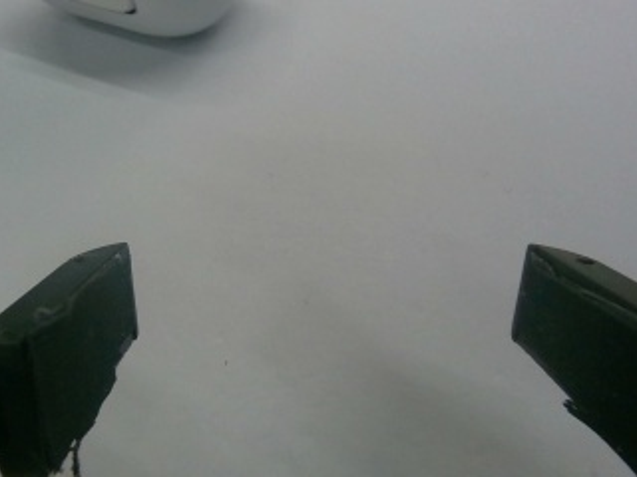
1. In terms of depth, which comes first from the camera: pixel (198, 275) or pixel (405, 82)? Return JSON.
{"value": "pixel (198, 275)"}
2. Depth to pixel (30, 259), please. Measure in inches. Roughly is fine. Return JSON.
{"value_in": 6}
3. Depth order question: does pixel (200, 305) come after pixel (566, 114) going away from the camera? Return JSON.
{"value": false}
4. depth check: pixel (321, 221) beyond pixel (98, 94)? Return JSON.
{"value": false}
